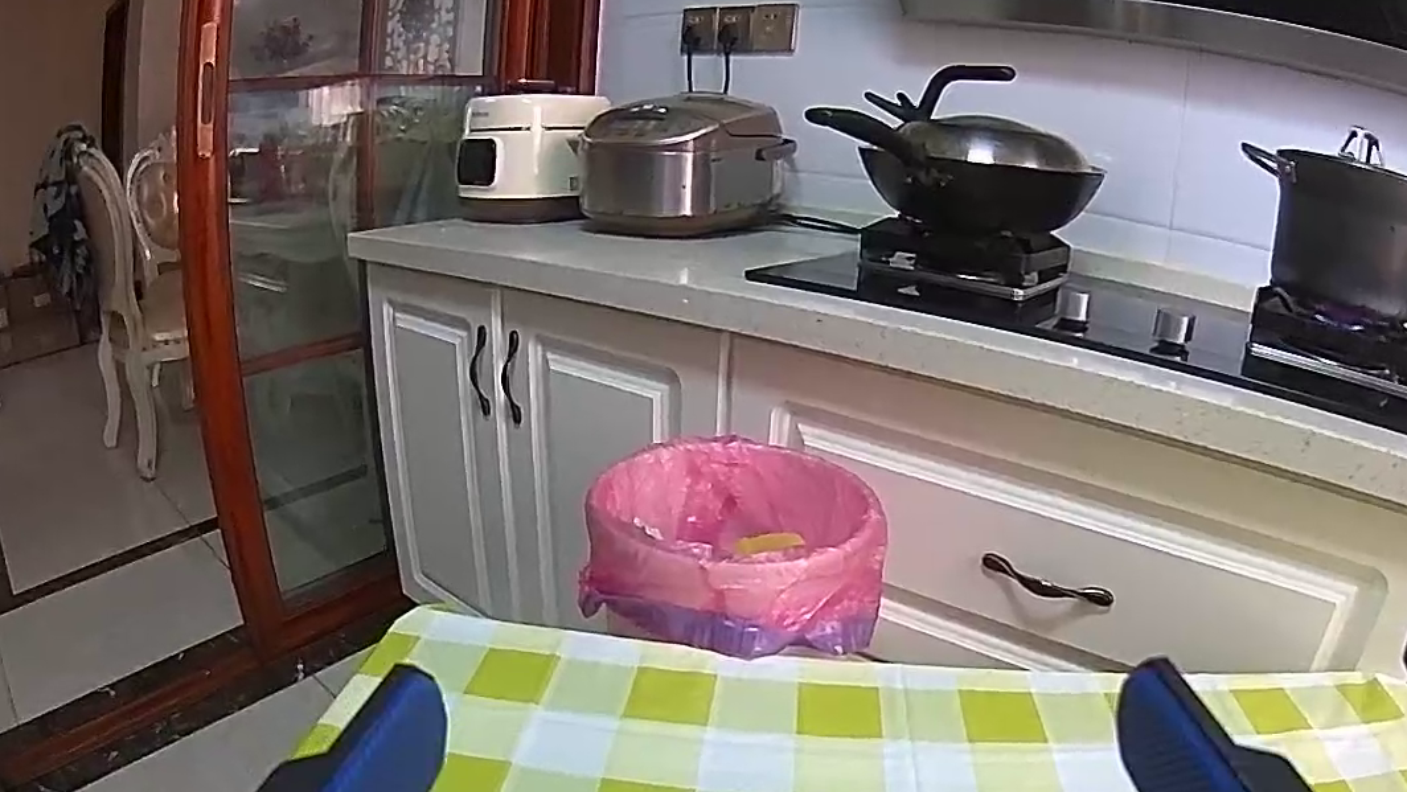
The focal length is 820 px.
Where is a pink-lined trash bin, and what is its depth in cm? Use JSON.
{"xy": [671, 566], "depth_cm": 56.8}
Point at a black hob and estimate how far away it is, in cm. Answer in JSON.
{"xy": [1369, 376], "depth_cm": 66.0}
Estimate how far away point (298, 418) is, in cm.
134.1
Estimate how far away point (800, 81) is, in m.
1.321
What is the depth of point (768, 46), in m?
1.329
